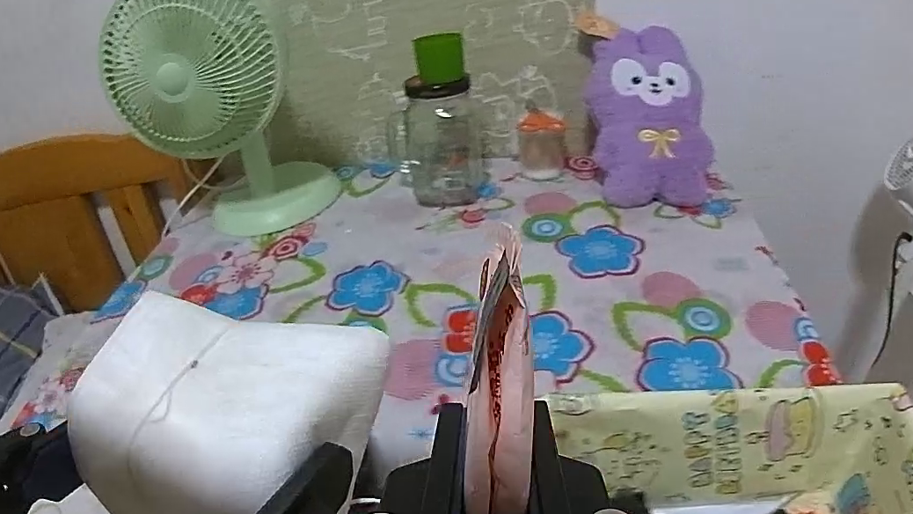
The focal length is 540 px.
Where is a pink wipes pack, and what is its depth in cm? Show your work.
Position in the image: (500, 384)
Edges: (466, 447), (531, 449)
Apparent size = sqrt((531 - 466)^2 + (449 - 447)^2) = 65 px
Physical size: about 1.2 cm
Distance = focal length * physical size / apparent size = 540 * 1.2 / 65 = 10.0 cm
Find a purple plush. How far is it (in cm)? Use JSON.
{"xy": [653, 120], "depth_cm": 54.1}
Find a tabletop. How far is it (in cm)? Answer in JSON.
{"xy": [671, 296], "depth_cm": 44.2}
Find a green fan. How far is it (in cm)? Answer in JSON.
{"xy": [192, 76], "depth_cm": 43.4}
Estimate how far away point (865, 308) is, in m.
0.804
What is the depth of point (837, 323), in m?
0.828
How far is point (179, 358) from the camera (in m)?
0.130
